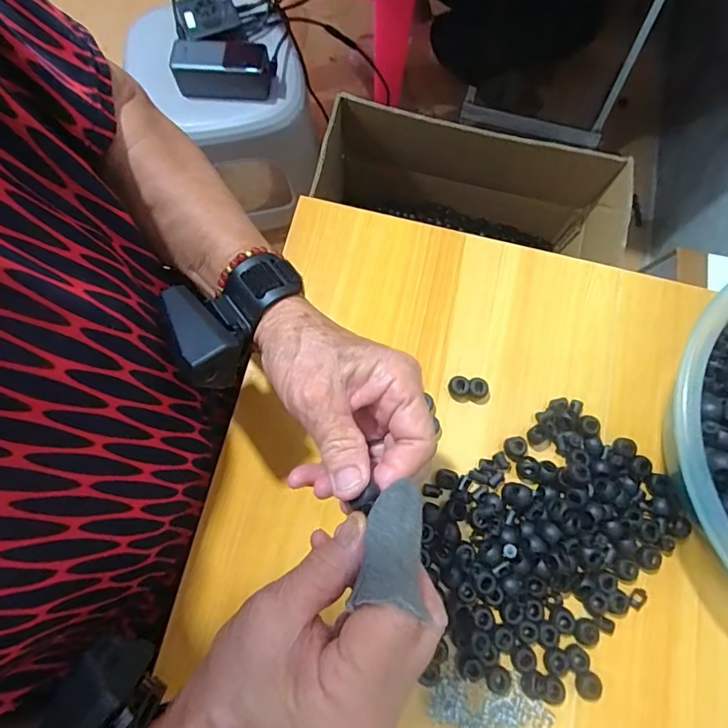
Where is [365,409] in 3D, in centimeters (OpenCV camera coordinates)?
(0.1, 2.7, 28.5)

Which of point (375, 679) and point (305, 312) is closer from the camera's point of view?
point (375, 679)

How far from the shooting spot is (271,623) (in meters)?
0.206

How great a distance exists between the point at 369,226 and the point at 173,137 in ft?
0.593

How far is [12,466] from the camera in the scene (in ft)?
0.749

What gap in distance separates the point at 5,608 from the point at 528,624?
0.322 m

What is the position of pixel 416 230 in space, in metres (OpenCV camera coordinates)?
(0.048, -0.122, 0.441)

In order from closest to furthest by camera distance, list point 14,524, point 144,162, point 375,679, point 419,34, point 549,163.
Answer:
point 375,679
point 14,524
point 144,162
point 549,163
point 419,34

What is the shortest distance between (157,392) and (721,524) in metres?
0.366

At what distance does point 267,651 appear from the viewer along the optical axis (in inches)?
7.86

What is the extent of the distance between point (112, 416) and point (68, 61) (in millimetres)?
197

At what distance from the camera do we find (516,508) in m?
0.367

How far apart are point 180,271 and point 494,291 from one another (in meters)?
0.256

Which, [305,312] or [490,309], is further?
[490,309]

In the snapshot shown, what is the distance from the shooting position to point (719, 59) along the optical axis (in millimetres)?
941

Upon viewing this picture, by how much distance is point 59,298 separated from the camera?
0.235 meters

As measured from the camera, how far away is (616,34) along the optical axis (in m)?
1.109

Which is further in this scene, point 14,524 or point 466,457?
point 466,457

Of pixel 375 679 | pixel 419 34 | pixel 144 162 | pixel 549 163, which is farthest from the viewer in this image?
pixel 419 34

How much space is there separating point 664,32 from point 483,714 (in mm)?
1205

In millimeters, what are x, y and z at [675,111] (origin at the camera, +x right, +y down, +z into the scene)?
(690, -559, 1071)

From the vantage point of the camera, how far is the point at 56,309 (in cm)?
23.3

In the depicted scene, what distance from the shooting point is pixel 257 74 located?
2.276 feet
